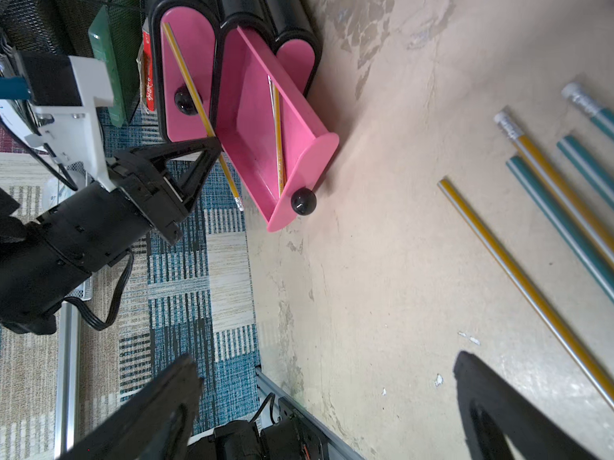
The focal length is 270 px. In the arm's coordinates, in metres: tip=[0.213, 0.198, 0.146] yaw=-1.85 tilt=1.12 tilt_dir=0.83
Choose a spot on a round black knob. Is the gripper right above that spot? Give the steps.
Round black knob: at (304, 199)
Where the gripper would land: (527, 305)
Offset right in the image ≈ -0.206 m
Offset up in the image ≈ 0.062 m
Image right, in the arm's axes = (cos(yaw), sin(yaw)) = (cos(-1.85), sin(-1.85)) = (-0.276, -0.961)
Image up, in the arm's axes = (-sin(yaw), cos(yaw)) = (0.961, -0.276)
Move = offset right · image right + offset up · image up = -0.206 · (-0.276, -0.961) + 0.062 · (0.961, -0.276) = (0.116, 0.181) m
Target = tip + move = (0.213, 0.198) + (0.116, 0.181) = (0.329, 0.379) m
Length of the move = √(0.116² + 0.181²) = 0.215 m
Lined up (within 0.02 m)? 0.215 ≥ 0.02, so no
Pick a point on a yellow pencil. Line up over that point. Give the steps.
Yellow pencil: at (166, 26)
Where the gripper would land: (527, 305)
Offset right in the image ≈ -0.231 m
Offset up in the image ≈ 0.217 m
Image right, in the arm's axes = (cos(yaw), sin(yaw)) = (cos(-1.85), sin(-1.85)) = (-0.276, -0.961)
Image up, in the arm's axes = (-sin(yaw), cos(yaw)) = (0.961, -0.276)
Move = offset right · image right + offset up · image up = -0.231 · (-0.276, -0.961) + 0.217 · (0.961, -0.276) = (0.272, 0.162) m
Target = tip + move = (0.213, 0.198) + (0.272, 0.162) = (0.485, 0.360) m
Length of the move = √(0.272² + 0.162²) = 0.317 m
Lined up before the move (within 0.02 m)? 0.317 ≥ 0.02, so no
